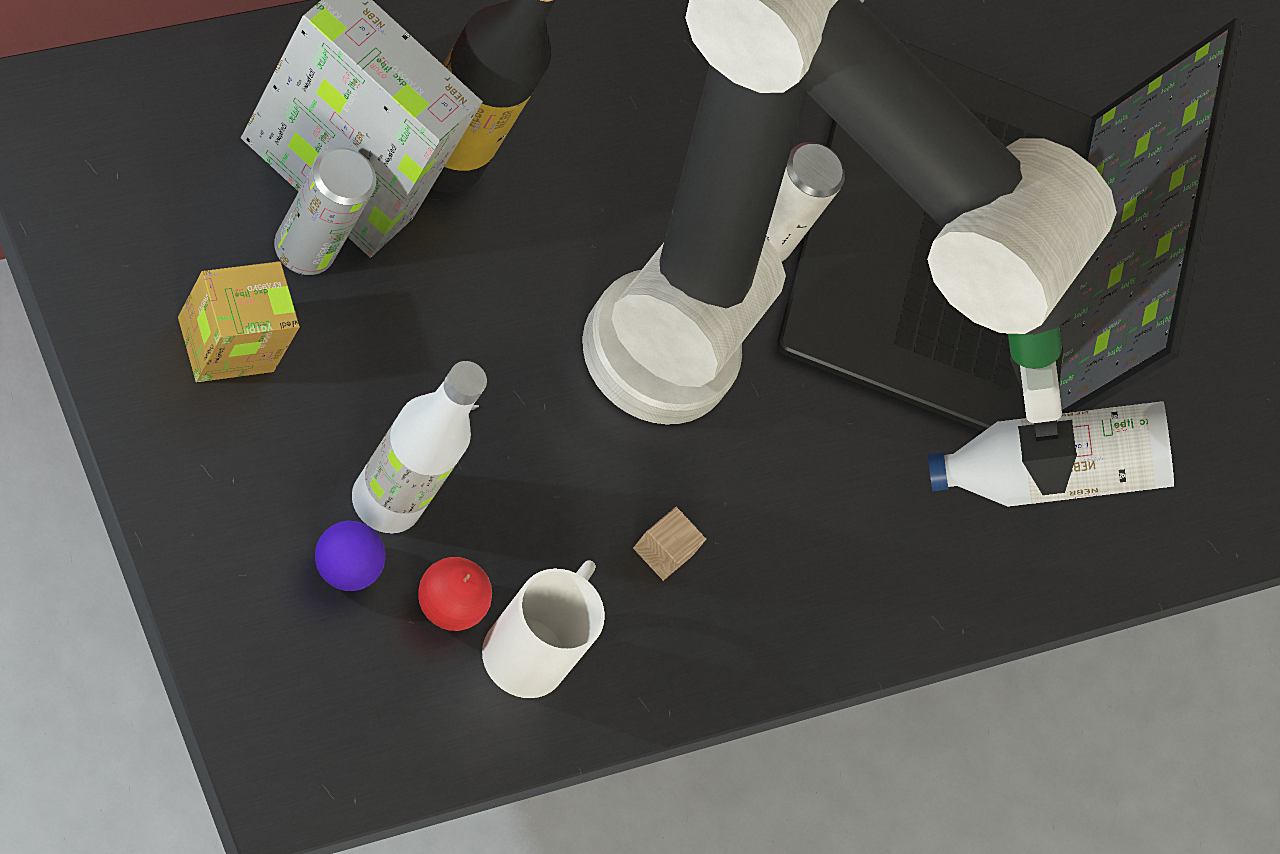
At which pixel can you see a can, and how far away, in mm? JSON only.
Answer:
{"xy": [325, 211], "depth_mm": 3525}

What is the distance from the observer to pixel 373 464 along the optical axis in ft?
11.456

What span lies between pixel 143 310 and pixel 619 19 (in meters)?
0.547

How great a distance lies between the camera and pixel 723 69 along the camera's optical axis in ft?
10.773

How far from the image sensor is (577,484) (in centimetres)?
362.2

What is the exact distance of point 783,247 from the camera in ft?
12.289

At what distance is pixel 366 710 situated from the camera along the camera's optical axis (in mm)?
3470

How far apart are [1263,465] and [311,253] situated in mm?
887

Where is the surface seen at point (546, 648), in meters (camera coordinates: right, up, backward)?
(-0.074, -0.175, -3.436)

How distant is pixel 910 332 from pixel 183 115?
0.658m

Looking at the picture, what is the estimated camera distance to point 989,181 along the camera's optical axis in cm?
325.2

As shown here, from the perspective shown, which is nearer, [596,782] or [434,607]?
[434,607]

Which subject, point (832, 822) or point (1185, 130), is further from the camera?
point (832, 822)

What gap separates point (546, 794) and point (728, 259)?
911 mm

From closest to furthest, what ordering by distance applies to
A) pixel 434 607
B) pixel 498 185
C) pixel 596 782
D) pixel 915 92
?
pixel 915 92
pixel 434 607
pixel 498 185
pixel 596 782

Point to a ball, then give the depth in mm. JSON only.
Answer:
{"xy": [350, 555], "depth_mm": 3464}

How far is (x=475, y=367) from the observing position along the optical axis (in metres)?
3.367

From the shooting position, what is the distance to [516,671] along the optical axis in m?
3.485

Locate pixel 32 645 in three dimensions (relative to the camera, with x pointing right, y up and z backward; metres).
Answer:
(-0.578, -0.208, -4.135)
